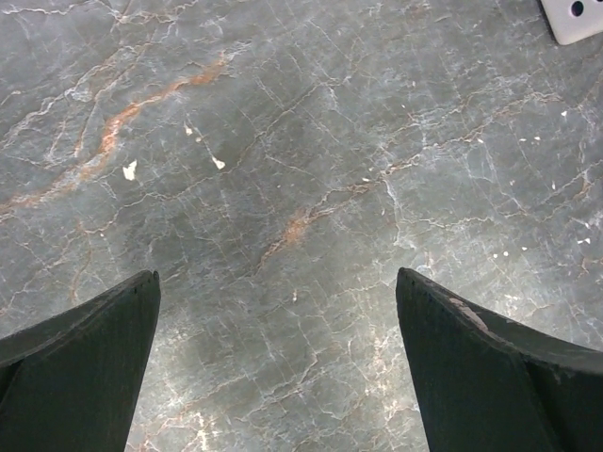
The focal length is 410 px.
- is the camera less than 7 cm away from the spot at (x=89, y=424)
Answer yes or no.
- no
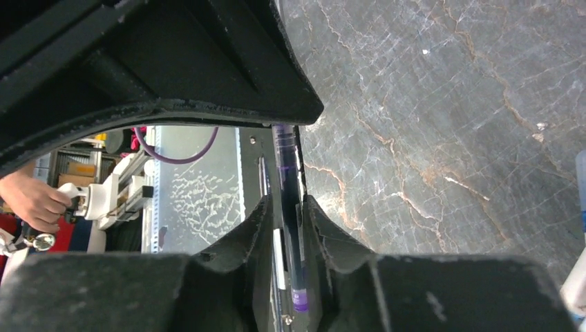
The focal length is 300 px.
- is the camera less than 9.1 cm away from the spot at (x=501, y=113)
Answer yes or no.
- no
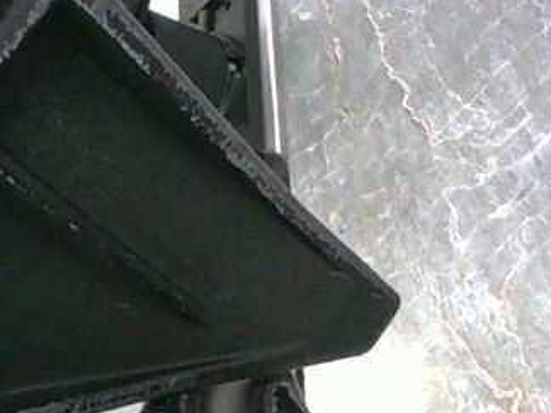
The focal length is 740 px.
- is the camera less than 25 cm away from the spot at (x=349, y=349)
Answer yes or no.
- yes
